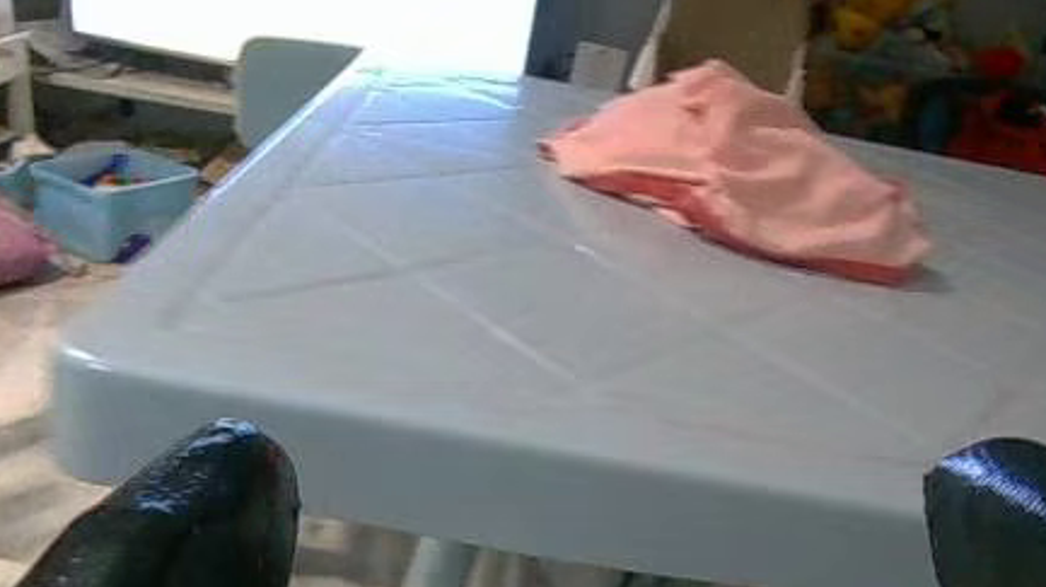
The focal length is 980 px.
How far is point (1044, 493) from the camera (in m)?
0.084
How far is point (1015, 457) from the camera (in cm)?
9.3
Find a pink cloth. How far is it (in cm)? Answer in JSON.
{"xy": [711, 150], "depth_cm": 56.1}
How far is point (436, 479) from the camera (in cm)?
29.1
